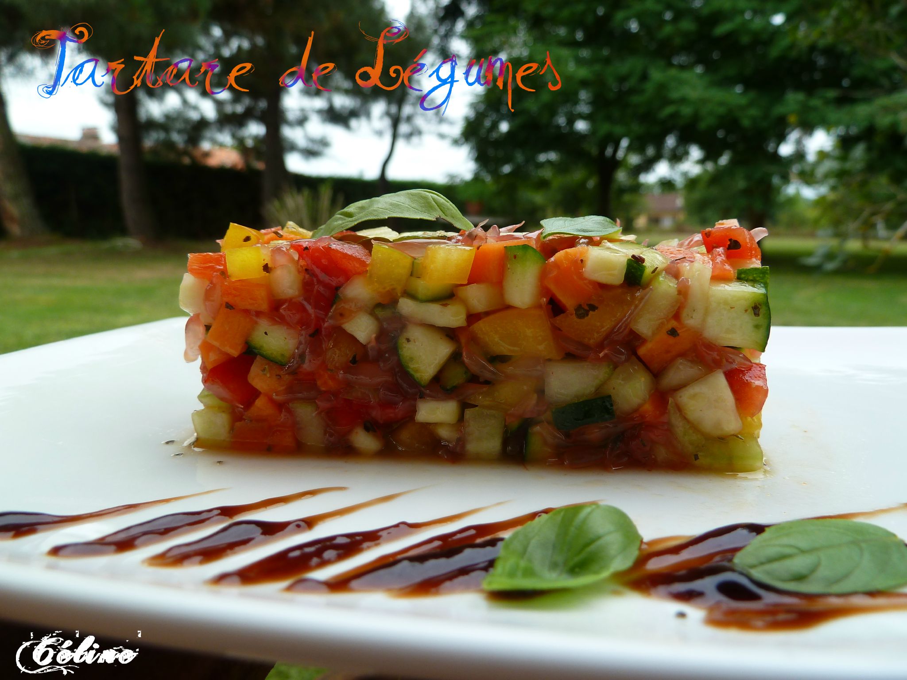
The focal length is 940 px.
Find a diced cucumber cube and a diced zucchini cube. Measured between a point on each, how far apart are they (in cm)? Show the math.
Diced cucumber cube: at (574, 380), depth ≈ 19.6 cm
Diced zucchini cube: at (433, 312), depth ≈ 19.6 cm
Offset across the image ≈ 3.3 cm
Depth offset = 19.6 - 19.6 = 0.0 cm
Total distance = sqrt(offset across the image^2 + depth offset^2) = sqrt(3.3^2 + 0.0^2) = 3.3 cm
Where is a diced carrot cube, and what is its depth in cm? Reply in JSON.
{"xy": [569, 278], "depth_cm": 19.0}
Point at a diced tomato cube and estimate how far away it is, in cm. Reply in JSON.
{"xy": [732, 241], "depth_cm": 19.9}
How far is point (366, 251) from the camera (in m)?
0.201
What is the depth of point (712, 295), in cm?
18.8
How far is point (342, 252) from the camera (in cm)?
19.9
